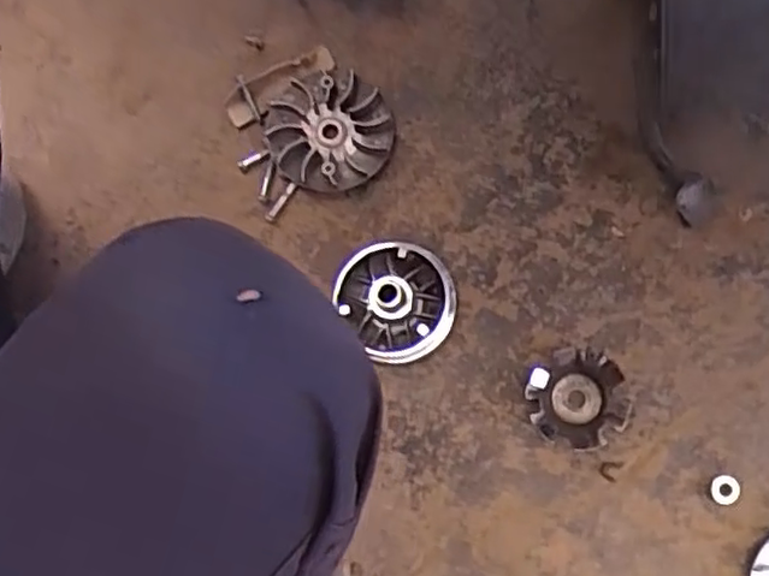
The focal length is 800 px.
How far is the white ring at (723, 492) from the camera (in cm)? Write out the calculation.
Opposite edges: (725, 474), (725, 506)
Actual size ≈ 2.6 cm
Apparent size = 506 - 474 = 32 px
Depth = focal length · actual size / apparent size = 800 · 2.6 / 32 = 65.0 cm
